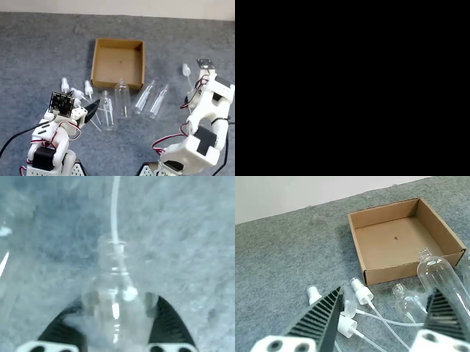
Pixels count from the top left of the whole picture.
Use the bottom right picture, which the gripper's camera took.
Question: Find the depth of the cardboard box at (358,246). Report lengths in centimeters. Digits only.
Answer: 26.7

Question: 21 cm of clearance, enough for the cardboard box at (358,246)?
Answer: yep

